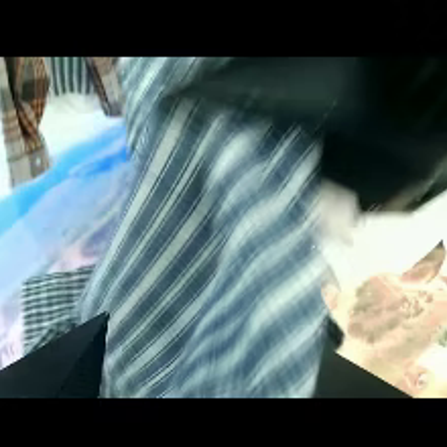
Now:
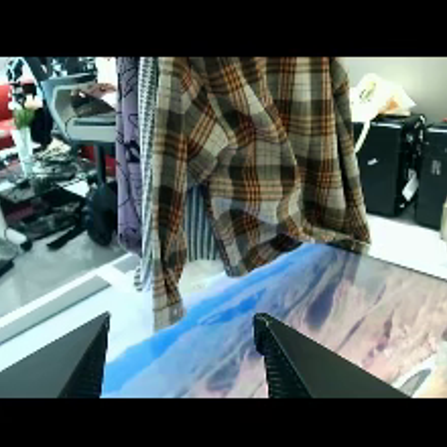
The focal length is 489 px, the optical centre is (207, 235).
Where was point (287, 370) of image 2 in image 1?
on the gripper
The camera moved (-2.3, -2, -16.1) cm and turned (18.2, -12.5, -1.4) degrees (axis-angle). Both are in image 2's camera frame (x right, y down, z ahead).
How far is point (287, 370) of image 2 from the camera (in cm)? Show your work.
In image 1: it moves with the camera, so can't triangulate
Depth by eye ≈ 12.4 cm
